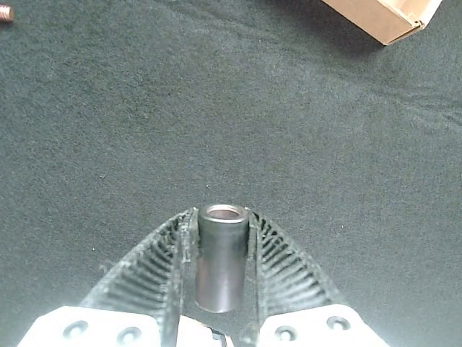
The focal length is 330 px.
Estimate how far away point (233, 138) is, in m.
0.243
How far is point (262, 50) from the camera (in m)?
0.246
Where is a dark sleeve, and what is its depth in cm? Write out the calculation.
Location: (220, 264)
Edges: (220, 312), (224, 205)
Apparent span = sqrt((224 - 220)^2 + (312 - 205)^2) = 107 px
Physical span: about 4.1 cm
Distance from the camera = focal length * physical span / apparent span = 330 * 4.1 / 107 = 12.6 cm
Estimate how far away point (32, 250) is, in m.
0.229
